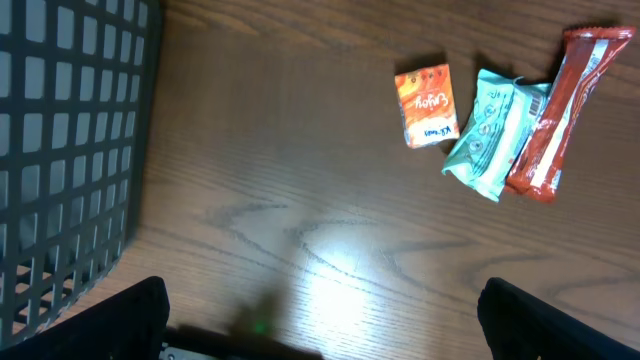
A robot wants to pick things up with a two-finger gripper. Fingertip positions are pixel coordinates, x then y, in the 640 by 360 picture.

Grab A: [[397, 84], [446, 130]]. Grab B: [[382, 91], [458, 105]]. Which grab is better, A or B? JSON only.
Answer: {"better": "B", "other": "too_narrow"}

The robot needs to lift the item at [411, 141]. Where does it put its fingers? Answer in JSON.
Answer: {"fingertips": [[388, 115], [456, 100]]}

